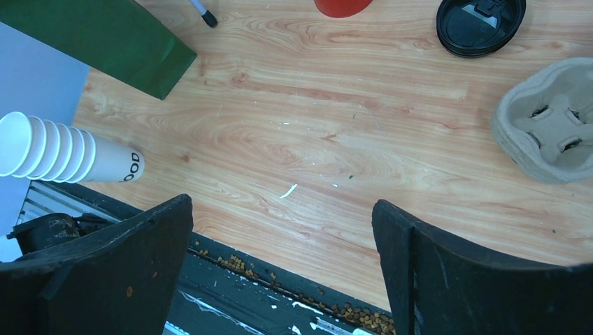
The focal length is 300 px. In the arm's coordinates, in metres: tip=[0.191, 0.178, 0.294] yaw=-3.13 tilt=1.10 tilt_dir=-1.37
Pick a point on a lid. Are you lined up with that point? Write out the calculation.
Lid: pixel (478, 24)
Where the gripper would land if it went straight down: (365, 214)
Error right in the image: about 0.156 m
Error up in the image: about 0.229 m
Image right, in the arm's axes = (cos(yaw), sin(yaw)) = (cos(-3.13), sin(-3.13)) = (-1.000, -0.012)
Image up, in the arm's axes = (-sin(yaw), cos(yaw)) = (0.012, -1.000)
Move = error right * image right + error up * image up = 0.156 * (-1.000, -0.012) + 0.229 * (0.012, -1.000) = (-0.153, -0.231) m
Goal = tip + move = (0.191, 0.178) + (-0.153, -0.231) = (0.038, -0.053) m
Length of the move = sqrt((-0.153)^2 + (-0.231)^2) = 0.277 m
Lined up (within 0.02 m)? 0.277 >= 0.02, so no
